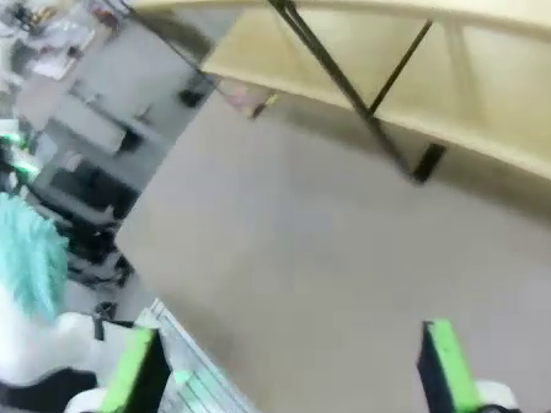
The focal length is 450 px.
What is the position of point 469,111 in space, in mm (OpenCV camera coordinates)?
(196, -98, 415)

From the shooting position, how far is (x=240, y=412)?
2.495ft

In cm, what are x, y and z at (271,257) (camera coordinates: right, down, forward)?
(-0.7, 8.0, 69.7)

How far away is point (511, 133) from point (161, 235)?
2.321ft

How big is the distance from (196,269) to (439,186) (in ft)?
1.47

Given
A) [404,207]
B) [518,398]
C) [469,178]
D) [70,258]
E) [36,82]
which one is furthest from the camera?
[36,82]

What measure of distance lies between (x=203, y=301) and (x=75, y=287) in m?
1.87

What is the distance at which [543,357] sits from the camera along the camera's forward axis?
0.40 metres

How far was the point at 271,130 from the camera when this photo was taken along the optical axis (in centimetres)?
83.9

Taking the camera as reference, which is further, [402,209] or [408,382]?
[402,209]

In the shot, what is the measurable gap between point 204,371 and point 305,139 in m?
0.51

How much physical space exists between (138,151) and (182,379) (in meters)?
2.43

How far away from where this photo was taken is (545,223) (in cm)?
46.4

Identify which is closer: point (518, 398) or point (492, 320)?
point (518, 398)

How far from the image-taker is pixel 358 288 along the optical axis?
579 mm

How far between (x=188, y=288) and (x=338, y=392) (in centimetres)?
35.7

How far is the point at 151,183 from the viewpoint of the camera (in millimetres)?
1014

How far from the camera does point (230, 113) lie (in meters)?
0.95

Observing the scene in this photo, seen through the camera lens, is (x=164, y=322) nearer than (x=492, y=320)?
No

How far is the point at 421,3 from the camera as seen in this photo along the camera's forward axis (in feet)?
0.87

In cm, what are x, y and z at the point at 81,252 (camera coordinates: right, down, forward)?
(-106.9, 24.9, 228.3)

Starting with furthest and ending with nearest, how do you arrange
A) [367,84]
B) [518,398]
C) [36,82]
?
[36,82]
[367,84]
[518,398]

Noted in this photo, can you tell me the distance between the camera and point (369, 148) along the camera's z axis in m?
0.68
